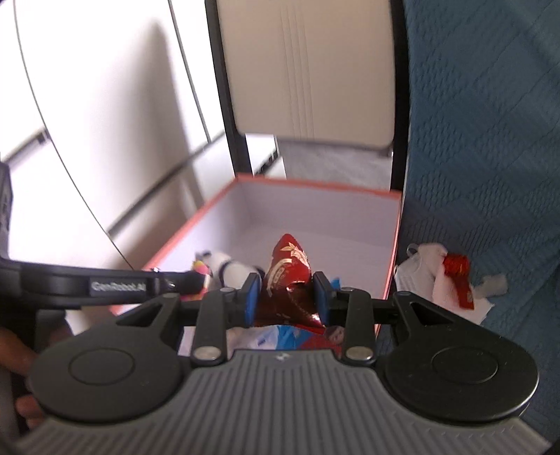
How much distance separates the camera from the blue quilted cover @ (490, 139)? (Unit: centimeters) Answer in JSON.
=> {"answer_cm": 25.6}
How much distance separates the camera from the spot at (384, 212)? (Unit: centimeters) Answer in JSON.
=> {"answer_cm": 39.7}
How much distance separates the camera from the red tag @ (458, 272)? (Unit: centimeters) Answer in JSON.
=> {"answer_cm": 33.7}
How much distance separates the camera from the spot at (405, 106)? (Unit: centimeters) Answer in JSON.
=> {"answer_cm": 30.4}
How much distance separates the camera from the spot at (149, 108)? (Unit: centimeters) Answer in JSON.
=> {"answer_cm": 46.3}
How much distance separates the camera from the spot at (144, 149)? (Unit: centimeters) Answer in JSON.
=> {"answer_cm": 47.7}
